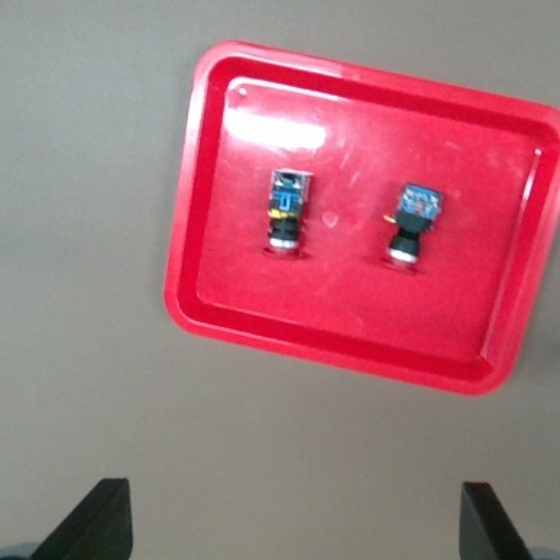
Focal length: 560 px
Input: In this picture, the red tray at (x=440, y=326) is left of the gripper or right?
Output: Right
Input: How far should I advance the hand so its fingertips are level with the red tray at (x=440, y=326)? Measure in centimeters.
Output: Roughly 38.2 cm
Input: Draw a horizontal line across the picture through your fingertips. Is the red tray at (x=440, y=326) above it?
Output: Yes
